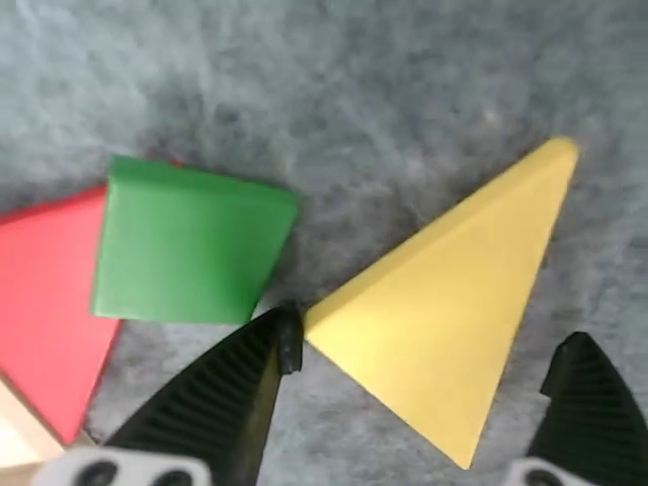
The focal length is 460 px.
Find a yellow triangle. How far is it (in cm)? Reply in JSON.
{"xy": [421, 328], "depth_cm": 10.6}
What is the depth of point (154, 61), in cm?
9.0
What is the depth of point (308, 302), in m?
0.12
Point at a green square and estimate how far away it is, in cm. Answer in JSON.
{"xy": [192, 240], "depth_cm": 9.4}
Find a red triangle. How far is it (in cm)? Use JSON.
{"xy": [55, 346], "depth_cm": 11.9}
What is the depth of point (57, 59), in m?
0.09
